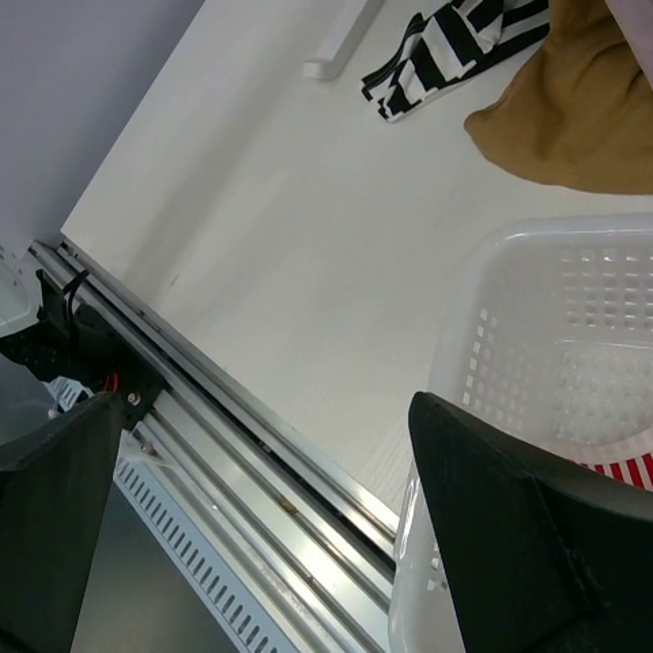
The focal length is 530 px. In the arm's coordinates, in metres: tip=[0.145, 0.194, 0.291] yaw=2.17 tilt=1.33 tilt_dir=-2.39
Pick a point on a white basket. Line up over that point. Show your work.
White basket: pixel (569, 343)
Going straight down, the gripper lands at: (493, 496)
Offset right in the picture ≈ 0.068 m
Offset up in the picture ≈ 0.095 m
Picture right, in the arm's axes = (cos(yaw), sin(yaw)) = (cos(2.17), sin(2.17)) = (-0.564, 0.826)
Picture up, in the arm's axes = (-sin(yaw), cos(yaw)) = (-0.826, -0.564)
Move = offset right × picture right + offset up × picture up = 0.068 × (-0.564, 0.826) + 0.095 × (-0.826, -0.564) = (-0.117, 0.003) m
New position = tip + move = (0.145, 0.194) + (-0.117, 0.003) = (0.028, 0.197) m
Length of the move = √((-0.117)² + 0.003²) = 0.117 m
Lined up to begin with (within 0.02 m)? 0.117 ≥ 0.02, so no
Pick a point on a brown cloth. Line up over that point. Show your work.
Brown cloth: pixel (581, 123)
Going straight down, the gripper lands at: (493, 496)
Offset right in the picture ≈ 0.112 m
Offset up in the picture ≈ 0.249 m
Picture right, in the arm's axes = (cos(yaw), sin(yaw)) = (cos(2.17), sin(2.17)) = (-0.564, 0.826)
Picture up, in the arm's axes = (-sin(yaw), cos(yaw)) = (-0.826, -0.564)
Move = offset right × picture right + offset up × picture up = 0.112 × (-0.564, 0.826) + 0.249 × (-0.826, -0.564) = (-0.269, -0.048) m
New position = tip + move = (0.145, 0.194) + (-0.269, -0.048) = (-0.124, 0.146) m
Length of the move = √((-0.269)² + (-0.048)²) = 0.273 m
Lined up to begin with (within 0.02 m)? 0.273 ≥ 0.02, so no
